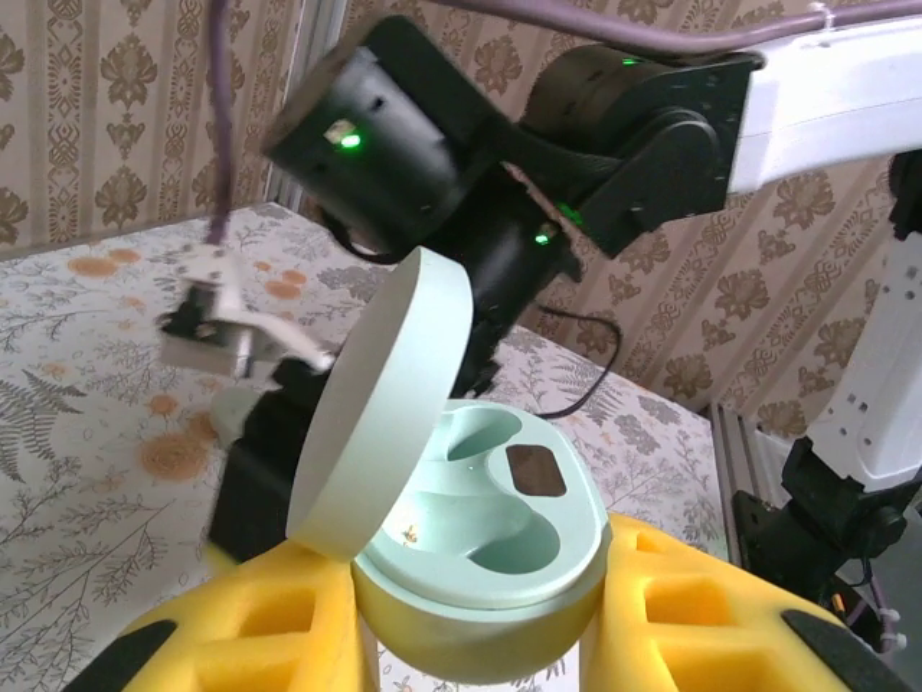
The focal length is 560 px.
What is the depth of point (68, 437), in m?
0.370
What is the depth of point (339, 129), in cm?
18.1
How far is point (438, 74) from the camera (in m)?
0.188
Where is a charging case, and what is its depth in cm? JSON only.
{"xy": [463, 511], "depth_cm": 8.1}
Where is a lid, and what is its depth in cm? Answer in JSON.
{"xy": [398, 364], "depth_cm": 6.5}
